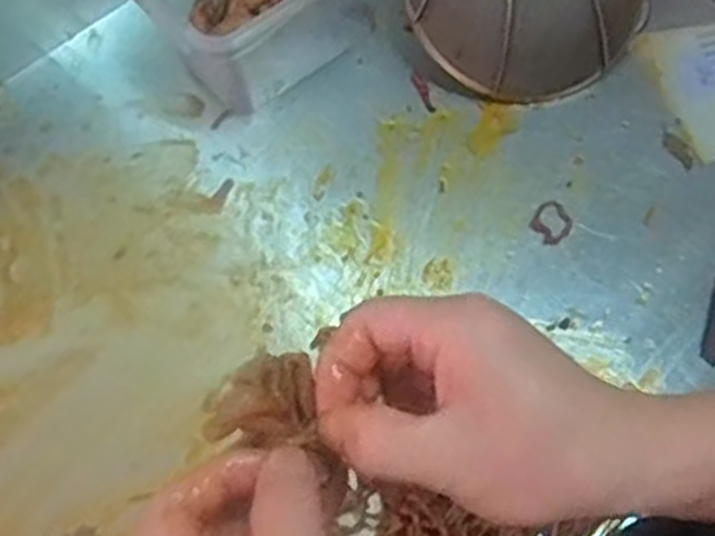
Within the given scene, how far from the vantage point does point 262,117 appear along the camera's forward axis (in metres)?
0.958

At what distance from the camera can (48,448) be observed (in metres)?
0.846

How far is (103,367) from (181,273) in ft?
0.352

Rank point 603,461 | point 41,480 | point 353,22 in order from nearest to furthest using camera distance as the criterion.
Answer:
point 603,461, point 41,480, point 353,22

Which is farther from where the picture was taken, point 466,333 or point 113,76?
point 113,76

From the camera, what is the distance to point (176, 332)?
880 millimetres

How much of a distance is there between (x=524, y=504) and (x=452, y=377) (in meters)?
0.049

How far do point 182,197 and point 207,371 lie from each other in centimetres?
17.7

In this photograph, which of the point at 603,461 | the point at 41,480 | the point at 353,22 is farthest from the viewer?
the point at 353,22

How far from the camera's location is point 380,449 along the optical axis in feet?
1.055

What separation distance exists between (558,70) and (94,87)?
0.474 metres

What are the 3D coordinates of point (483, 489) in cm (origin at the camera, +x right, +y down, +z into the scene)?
(4.4, 7.4, 31.5)

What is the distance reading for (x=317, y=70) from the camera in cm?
97.9

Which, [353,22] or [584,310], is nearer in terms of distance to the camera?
[584,310]

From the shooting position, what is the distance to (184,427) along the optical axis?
84.9cm

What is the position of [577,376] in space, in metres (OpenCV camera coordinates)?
(0.079, 0.038, 0.326)

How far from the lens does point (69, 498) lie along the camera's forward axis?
83.0 centimetres

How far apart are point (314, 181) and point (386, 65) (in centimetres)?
15.3

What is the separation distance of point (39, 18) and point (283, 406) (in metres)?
0.769

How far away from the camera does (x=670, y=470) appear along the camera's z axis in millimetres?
319

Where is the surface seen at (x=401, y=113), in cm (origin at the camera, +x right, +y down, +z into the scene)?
(4.8, -16.2, 95.6)

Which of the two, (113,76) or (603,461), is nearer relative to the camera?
(603,461)

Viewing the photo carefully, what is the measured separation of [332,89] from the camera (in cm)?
97.6
